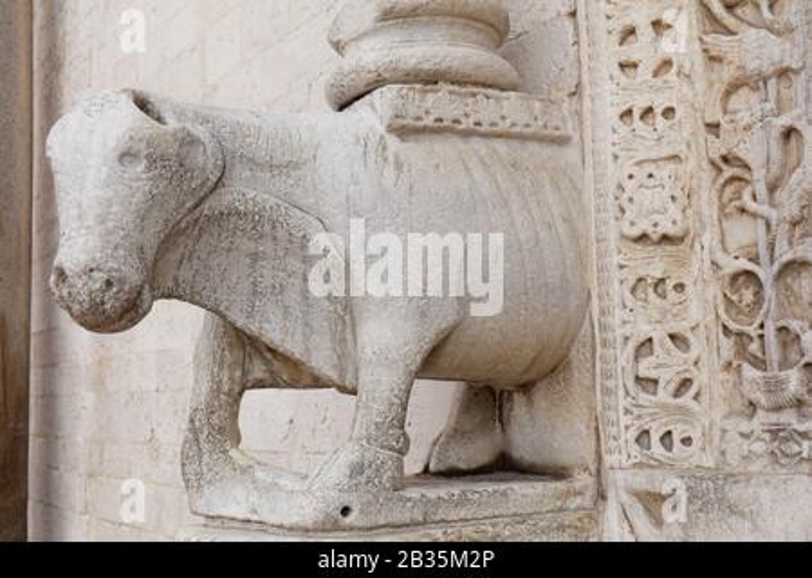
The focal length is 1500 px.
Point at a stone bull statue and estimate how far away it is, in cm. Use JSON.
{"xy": [258, 262], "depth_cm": 280.8}
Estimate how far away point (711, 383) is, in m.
2.865
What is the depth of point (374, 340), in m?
2.786
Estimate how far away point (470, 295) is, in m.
2.858
